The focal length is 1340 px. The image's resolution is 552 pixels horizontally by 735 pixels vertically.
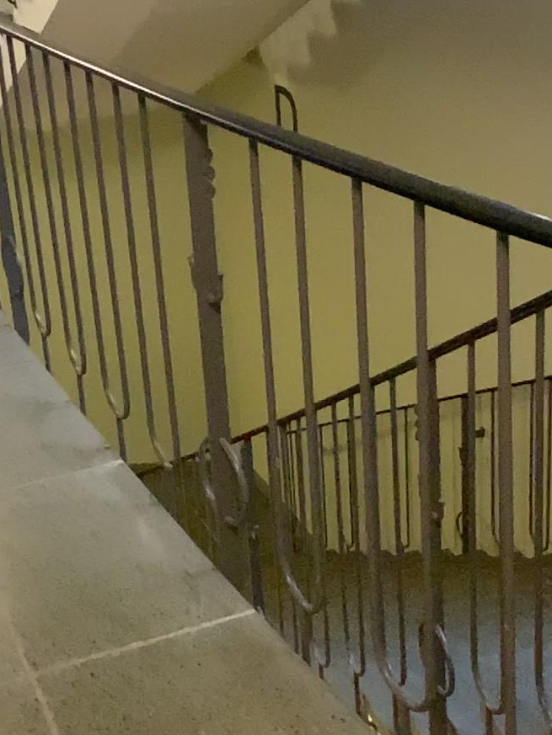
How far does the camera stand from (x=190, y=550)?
2.68 m

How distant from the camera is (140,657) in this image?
7.64 ft

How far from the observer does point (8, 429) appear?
317 centimetres

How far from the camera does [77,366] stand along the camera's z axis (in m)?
3.14

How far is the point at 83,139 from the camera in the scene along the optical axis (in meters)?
2.87

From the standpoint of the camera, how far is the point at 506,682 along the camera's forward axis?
2.43 meters

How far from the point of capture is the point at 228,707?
220 cm
